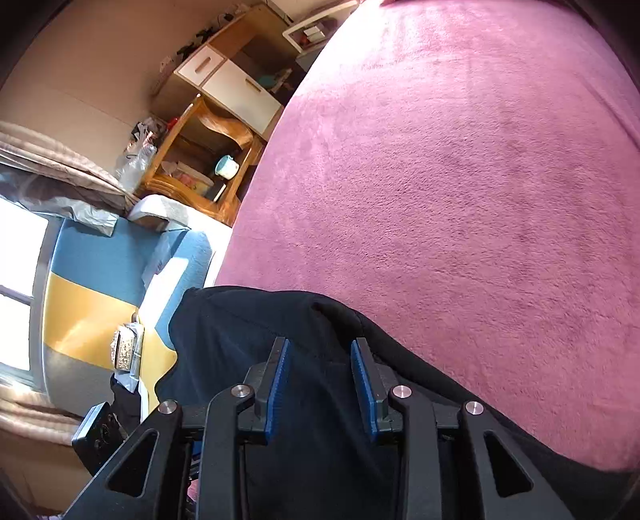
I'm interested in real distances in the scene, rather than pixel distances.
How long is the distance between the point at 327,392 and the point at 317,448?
0.129 feet

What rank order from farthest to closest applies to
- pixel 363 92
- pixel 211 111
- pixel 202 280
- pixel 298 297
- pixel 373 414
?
pixel 211 111, pixel 202 280, pixel 363 92, pixel 298 297, pixel 373 414

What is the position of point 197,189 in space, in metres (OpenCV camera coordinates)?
(-0.618, -0.462, 1.095)

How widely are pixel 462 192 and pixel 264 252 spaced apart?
0.622ft

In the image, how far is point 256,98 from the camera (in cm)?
107.6

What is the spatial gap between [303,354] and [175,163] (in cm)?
132.9

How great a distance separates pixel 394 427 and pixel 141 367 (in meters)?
1.071

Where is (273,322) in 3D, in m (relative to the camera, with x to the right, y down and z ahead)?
(-0.032, 0.032, 0.178)

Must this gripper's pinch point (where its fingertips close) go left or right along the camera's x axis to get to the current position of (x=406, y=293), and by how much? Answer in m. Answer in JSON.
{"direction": "right", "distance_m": 0.054}

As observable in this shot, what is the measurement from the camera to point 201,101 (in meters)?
0.836

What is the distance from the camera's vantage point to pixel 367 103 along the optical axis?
0.219 meters

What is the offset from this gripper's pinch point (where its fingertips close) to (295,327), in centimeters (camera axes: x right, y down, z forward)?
(-1.6, -0.4, 3.5)

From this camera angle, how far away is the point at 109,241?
0.848 metres

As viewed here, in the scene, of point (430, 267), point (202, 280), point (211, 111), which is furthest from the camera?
point (211, 111)

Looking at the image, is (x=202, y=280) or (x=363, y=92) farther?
(x=202, y=280)

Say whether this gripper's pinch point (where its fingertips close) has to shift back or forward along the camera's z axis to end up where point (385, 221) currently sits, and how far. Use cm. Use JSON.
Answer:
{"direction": "forward", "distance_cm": 4.0}

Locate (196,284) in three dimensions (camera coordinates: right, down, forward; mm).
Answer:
(-369, 16, 686)

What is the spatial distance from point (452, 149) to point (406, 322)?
5.28 inches

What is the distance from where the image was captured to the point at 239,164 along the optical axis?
3.607 feet

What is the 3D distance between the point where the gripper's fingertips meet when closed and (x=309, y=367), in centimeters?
2.6

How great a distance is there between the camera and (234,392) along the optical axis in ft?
0.248

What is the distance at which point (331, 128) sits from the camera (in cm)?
24.3

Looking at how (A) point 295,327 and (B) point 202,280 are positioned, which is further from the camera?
(B) point 202,280

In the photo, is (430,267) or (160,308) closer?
(430,267)

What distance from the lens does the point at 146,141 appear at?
38.01 inches

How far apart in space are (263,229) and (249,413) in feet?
0.722

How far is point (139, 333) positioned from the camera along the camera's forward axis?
80.7 cm
